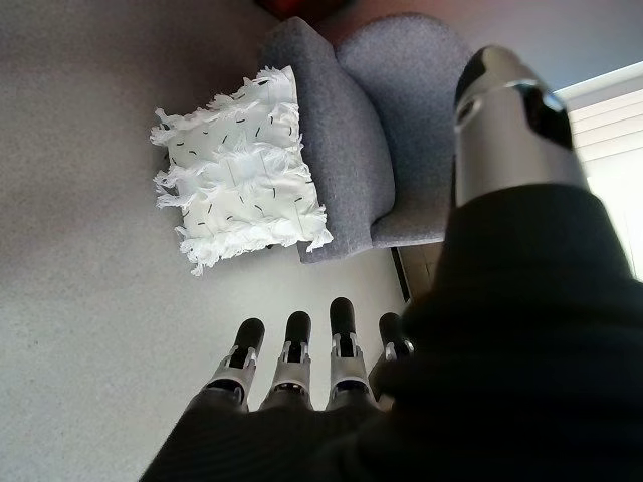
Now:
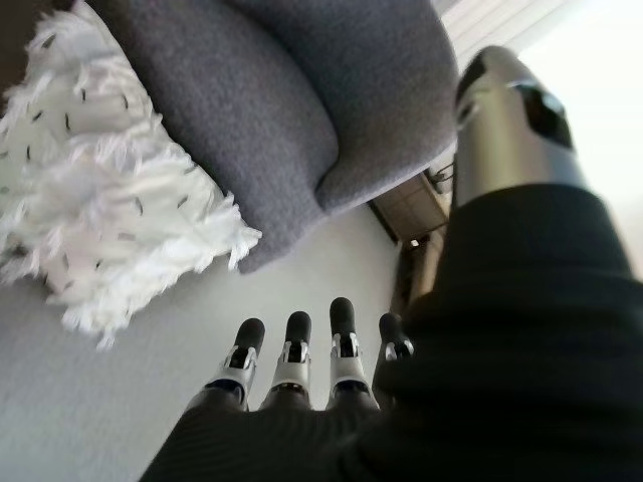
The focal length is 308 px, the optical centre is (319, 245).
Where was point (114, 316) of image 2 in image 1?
[211, 256]
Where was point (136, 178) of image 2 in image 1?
[280, 176]
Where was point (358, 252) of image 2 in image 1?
[372, 293]
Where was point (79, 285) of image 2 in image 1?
[207, 226]
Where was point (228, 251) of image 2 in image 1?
[311, 240]
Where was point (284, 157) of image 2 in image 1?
[361, 195]
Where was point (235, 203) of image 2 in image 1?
[325, 212]
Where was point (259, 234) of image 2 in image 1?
[332, 237]
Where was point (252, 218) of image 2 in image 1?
[330, 226]
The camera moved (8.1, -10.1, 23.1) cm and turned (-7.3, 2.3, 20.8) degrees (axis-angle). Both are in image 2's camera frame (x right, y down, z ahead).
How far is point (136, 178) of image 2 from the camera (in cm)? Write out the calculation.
In image 1: (280, 176)
Lens distortion: small
With the camera's turn undone = (280, 176) rotated by (7.3, -2.3, -20.8) degrees = (236, 155)
Shift in x = 236 - 136 = 100 px
Pixels from centre = 236 - 319 = -83 px
Depth = (focal length × move right - pixels from centre × move ahead) / shift = (308 × 8.1 - (-83) × 23.1) / 100 = (2494.8 - (-1917.3)) / 100 = 4412.1 / 100 = 44.1 cm
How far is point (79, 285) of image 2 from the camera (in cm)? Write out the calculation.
In image 1: (207, 226)
Lens distortion: small
With the camera's turn undone = (207, 226) rotated by (7.3, -2.3, -20.8) degrees = (186, 231)
Shift in x = 186 - 79 = 107 px
Pixels from centre = 186 - 319 = -133 px
Depth = (focal length × move right - pixels from centre × move ahead) / shift = (308 × 8.1 - (-133) × 23.1) / 107 = (2494.8 - (-3072.3)) / 107 = 5567.1 / 107 = 52.0 cm
